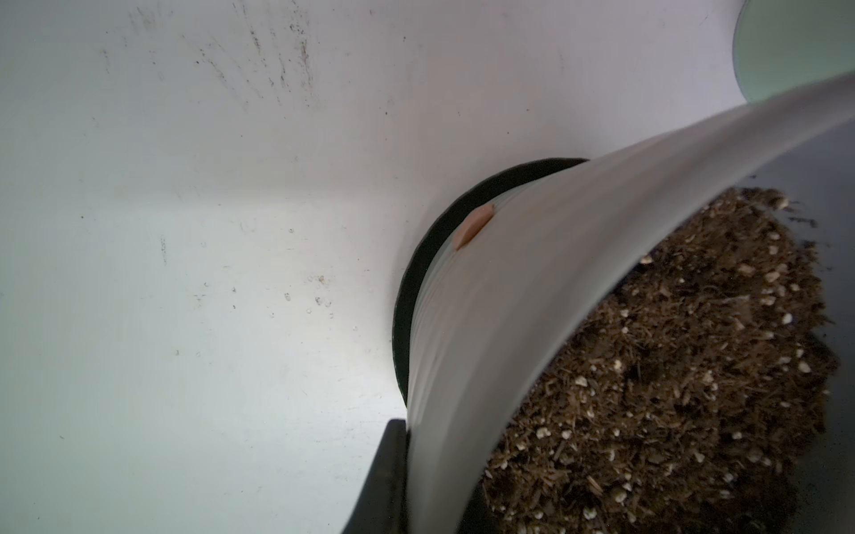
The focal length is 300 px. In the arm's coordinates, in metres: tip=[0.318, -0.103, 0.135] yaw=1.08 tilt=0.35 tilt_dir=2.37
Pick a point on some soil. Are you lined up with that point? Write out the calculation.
Soil: pixel (663, 427)
Where the gripper would land: (405, 313)
Error right in the picture ≈ 0.120 m
Error up in the picture ≈ -0.030 m
Picture right, in the arm's axes = (cos(yaw), sin(yaw)) = (cos(1.08), sin(1.08)) = (0.471, 0.882)
Picture up, in the arm's axes = (-sin(yaw), cos(yaw)) = (-0.882, 0.471)
Move = error right × picture right + error up × picture up = 0.120 × (0.471, 0.882) + (-0.030) × (-0.882, 0.471) = (0.083, 0.092) m
Target = tip + move = (0.318, -0.103) + (0.083, 0.092) = (0.401, -0.011) m
Length of the move = √(0.083² + 0.092²) = 0.124 m
Lined up (within 0.02 m)? 0.124 ≥ 0.02, so no
